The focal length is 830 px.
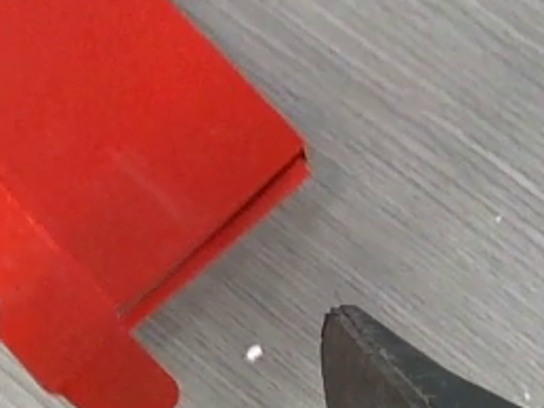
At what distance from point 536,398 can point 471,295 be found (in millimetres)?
36

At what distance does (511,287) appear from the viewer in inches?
10.03

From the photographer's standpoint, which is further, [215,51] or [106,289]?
[215,51]

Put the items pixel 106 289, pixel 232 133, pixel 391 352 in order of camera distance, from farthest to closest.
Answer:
1. pixel 232 133
2. pixel 106 289
3. pixel 391 352

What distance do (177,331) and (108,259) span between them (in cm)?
7.3

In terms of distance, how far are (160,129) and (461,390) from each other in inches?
4.92

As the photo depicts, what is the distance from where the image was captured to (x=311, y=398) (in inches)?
9.87

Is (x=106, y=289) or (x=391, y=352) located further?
(x=106, y=289)

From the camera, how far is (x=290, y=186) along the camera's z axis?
232 millimetres

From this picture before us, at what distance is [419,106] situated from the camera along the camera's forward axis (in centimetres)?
25.7

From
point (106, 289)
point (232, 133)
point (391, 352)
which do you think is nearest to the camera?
point (391, 352)

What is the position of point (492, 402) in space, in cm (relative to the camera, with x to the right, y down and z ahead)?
(2.6, 2.3, 10.0)

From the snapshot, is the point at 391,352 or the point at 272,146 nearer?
the point at 391,352

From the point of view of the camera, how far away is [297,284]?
25.3 centimetres

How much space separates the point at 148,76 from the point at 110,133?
0.92 inches

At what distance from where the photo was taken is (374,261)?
254 mm

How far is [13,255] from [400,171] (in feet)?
0.415

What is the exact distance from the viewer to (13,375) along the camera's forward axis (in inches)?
9.77

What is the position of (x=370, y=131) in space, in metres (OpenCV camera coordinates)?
(0.029, -0.022, 0.256)

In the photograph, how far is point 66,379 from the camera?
168 millimetres

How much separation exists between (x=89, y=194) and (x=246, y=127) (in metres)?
0.054

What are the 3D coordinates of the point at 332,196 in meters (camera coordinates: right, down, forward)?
(0.018, -0.002, 0.255)

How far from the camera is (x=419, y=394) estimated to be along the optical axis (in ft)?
0.333
